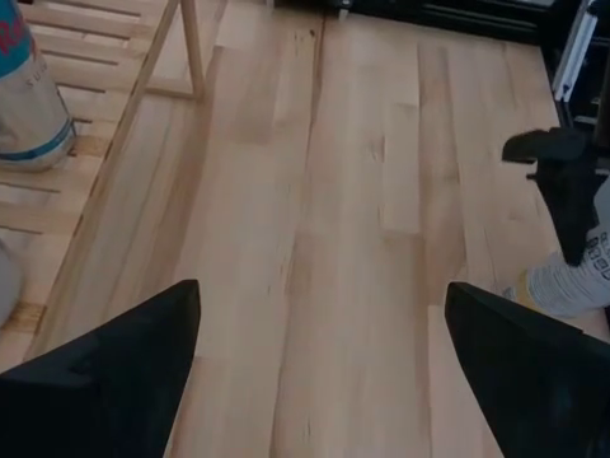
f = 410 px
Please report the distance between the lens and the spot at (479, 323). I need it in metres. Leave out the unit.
0.09

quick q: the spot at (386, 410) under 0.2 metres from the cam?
no

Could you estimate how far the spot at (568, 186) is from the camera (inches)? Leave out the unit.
12

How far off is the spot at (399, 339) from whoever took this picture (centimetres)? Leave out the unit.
40

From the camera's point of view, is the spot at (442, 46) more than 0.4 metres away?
yes

